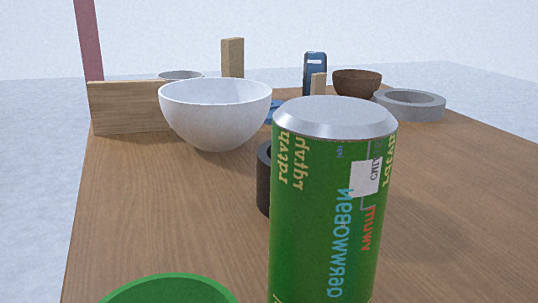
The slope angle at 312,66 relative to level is 51 degrees.
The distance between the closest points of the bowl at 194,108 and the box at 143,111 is 1.4 cm.
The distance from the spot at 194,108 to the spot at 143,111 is 13.2 cm.
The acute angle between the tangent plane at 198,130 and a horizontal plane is 65 degrees.
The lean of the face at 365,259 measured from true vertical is 0 degrees.
